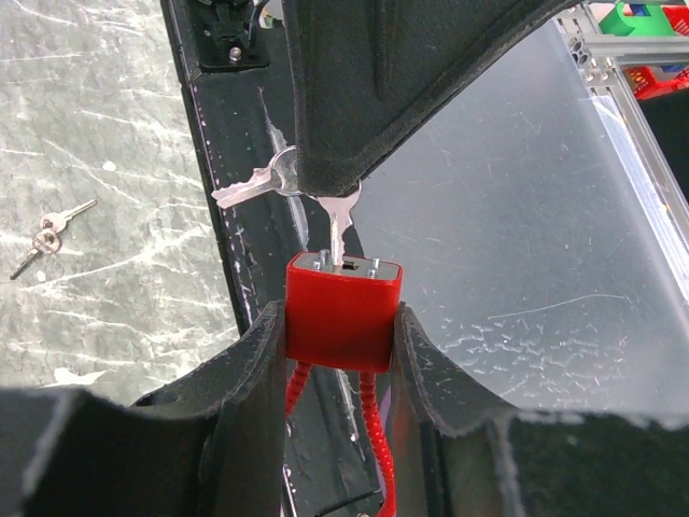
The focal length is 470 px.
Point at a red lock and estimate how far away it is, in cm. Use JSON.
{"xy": [340, 298], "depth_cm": 13.1}
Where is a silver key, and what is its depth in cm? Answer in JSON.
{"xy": [281, 178], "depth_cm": 14.7}
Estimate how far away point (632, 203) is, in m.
0.582
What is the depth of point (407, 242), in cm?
46.0
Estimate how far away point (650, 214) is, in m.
0.587
